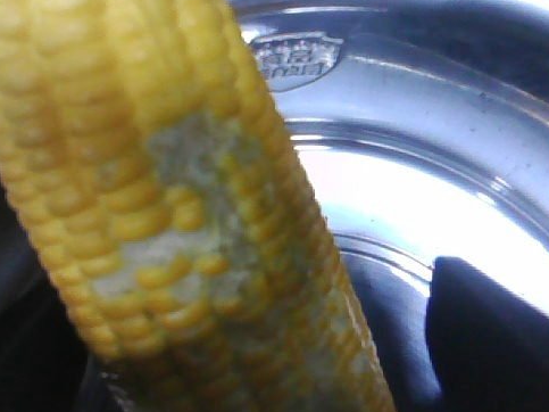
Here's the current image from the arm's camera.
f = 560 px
1. Is the spot at (48, 247) or is the spot at (376, 406) the farther one from the camera?
Farther: the spot at (376, 406)
2. In terms of depth, which comes first from the camera: the spot at (254, 401) or the spot at (338, 89)?
The nearer one is the spot at (254, 401).
3. Of the spot at (265, 403) and the spot at (413, 237), which has the smaller depth?
The spot at (265, 403) is the nearer one.
4. the camera and the spot at (172, 169) less than 1 inch apart? True or false?
False.
5. How much distance lies between the spot at (338, 89) and the spot at (48, 247), point to point, in inches?
That's roughly 3.8 inches.
